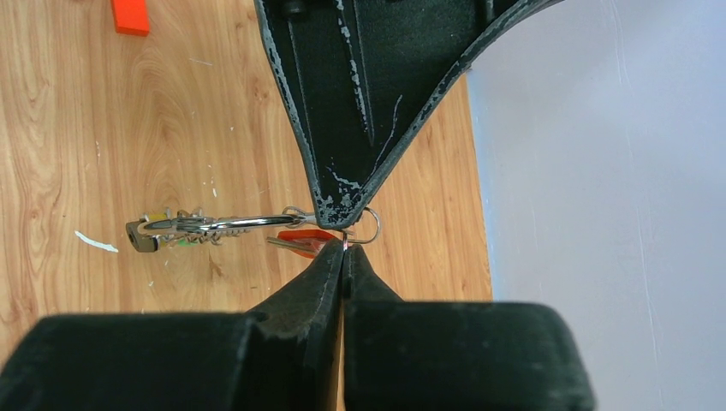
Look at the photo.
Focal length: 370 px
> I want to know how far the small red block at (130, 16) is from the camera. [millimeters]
319 mm
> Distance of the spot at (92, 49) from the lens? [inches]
12.1 in
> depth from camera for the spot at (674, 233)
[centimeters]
49.3 cm
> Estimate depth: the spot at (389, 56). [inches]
4.2 in
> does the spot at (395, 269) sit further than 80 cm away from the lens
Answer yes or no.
no
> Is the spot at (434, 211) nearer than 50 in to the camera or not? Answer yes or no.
yes
